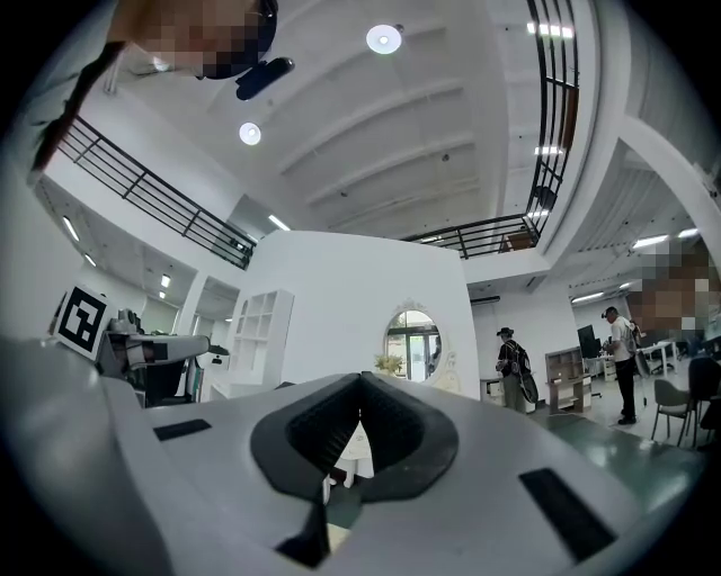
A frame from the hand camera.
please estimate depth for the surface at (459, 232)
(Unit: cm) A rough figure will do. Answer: Approximately 296 cm.
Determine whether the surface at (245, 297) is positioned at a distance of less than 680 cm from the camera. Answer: Yes.
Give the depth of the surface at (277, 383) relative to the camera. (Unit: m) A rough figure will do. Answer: Approximately 1.66 m.
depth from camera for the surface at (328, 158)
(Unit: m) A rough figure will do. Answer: Approximately 3.74 m.
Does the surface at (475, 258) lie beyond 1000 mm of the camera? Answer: Yes.
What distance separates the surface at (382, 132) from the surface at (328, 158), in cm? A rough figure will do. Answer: Approximately 150 cm.
